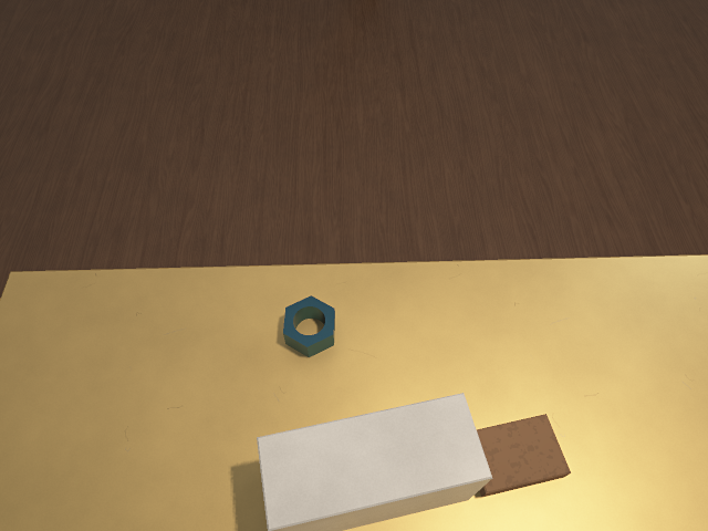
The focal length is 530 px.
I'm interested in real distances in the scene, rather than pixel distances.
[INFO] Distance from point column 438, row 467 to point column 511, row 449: 73 mm
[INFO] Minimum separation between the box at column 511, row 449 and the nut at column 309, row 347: 98 mm
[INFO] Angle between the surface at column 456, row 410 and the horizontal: 0 deg
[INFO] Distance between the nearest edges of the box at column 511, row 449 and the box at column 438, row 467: 8 mm
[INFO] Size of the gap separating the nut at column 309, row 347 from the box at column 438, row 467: 62 mm
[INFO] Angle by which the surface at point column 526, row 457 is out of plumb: 90 deg
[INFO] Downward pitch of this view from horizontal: 57 deg
